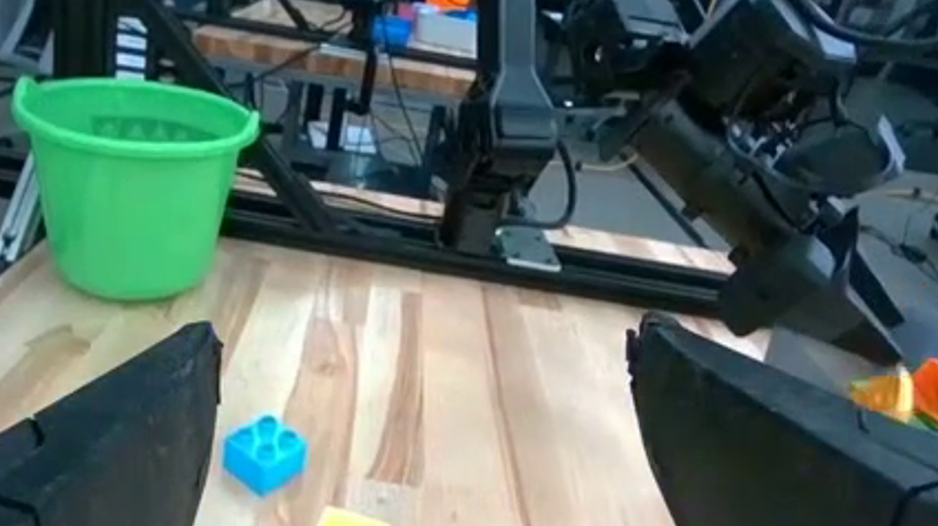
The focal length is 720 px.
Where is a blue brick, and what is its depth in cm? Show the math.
Position in the image: (264, 454)
Edge pixels: (239, 429), (289, 479)
Size in the image = sqrt((289 - 239)^2 + (479 - 429)^2) = 71 px
True size: about 3.7 cm
Distance from the camera = focal length * true size / size in the image = 720 * 3.7 / 71 = 37.5 cm
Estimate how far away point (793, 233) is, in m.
0.41
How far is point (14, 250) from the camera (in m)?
0.56
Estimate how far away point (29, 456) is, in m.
0.07
